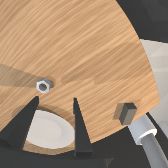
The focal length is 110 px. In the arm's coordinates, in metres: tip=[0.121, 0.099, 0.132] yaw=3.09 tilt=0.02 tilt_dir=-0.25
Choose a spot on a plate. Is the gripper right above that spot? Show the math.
Plate: pixel (50, 131)
Where the gripper would land: (59, 87)
Gap right in the picture ≈ -0.031 m
Gap up in the picture ≈ -0.139 m
Picture right, in the arm's axes = (cos(yaw), sin(yaw)) = (cos(3.09), sin(3.09)) = (-0.999, 0.052)
Picture up, in the arm's axes = (-sin(yaw), cos(yaw)) = (-0.052, -0.999)
Move = gap right × picture right + gap up × picture up = -0.031 × (-0.999, 0.052) + (-0.139) × (-0.052, -0.999) = (0.038, 0.137) m
Target = tip + move = (0.121, 0.099) + (0.038, 0.137) = (0.159, 0.236) m
Length of the move = √(0.038² + 0.137²) = 0.142 m
Lined up (within 0.02 m)? 0.142 ≥ 0.02, so no
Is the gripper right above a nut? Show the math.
Nut: pixel (42, 88)
Where the gripper would land: (59, 87)
Gap right in the picture ≈ -0.034 m
Gap up in the picture ≈ -0.001 m
Picture right, in the arm's axes = (cos(yaw), sin(yaw)) = (cos(3.09), sin(3.09)) = (-0.999, 0.052)
Picture up, in the arm's axes = (-sin(yaw), cos(yaw)) = (-0.052, -0.999)
Move = gap right × picture right + gap up × picture up = -0.034 × (-0.999, 0.052) + (-0.001) × (-0.052, -0.999) = (0.034, -0.001) m
Target = tip + move = (0.121, 0.099) + (0.034, -0.001) = (0.155, 0.098) m
Length of the move = √(0.034² + (-0.001)²) = 0.034 m
Lined up (within 0.02 m)? 0.034 ≥ 0.02, so no
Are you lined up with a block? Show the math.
Block: pixel (128, 113)
Where the gripper would land: (59, 87)
Gap right in the picture ≈ 0.154 m
Gap up in the picture ≈ -0.052 m
Picture right, in the arm's axes = (cos(yaw), sin(yaw)) = (cos(3.09), sin(3.09)) = (-0.999, 0.052)
Picture up, in the arm's axes = (-sin(yaw), cos(yaw)) = (-0.052, -0.999)
Move = gap right × picture right + gap up × picture up = 0.154 × (-0.999, 0.052) + (-0.052) × (-0.052, -0.999) = (-0.151, 0.060) m
Target = tip + move = (0.121, 0.099) + (-0.151, 0.060) = (-0.030, 0.159) m
Length of the move = √((-0.151)² + 0.060²) = 0.162 m
Lined up (within 0.02 m)? 0.162 ≥ 0.02, so no
